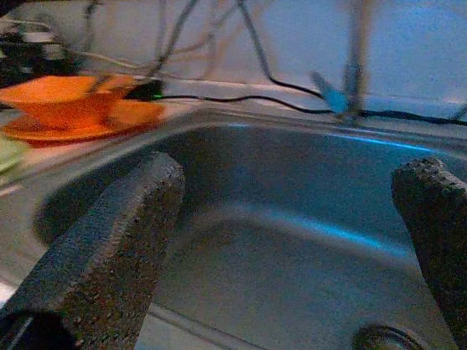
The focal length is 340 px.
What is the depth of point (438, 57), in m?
0.46
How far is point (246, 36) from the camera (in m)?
0.57
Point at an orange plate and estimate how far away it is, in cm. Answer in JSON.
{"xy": [129, 115], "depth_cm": 53.2}
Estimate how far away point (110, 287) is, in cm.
6.0
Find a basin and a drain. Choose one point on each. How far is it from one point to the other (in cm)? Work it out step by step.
Basin: at (291, 255), depth ≈ 47.6 cm
Drain: at (375, 337), depth ≈ 37.1 cm
Gap in the image plane ≈ 10.3 cm
Depth gap = 47.6 - 37.1 = 10.5 cm
Straight-line distance = √(gap in the image plane² + depth gap²) = √(10.3² + 10.5²) = 14.7 cm
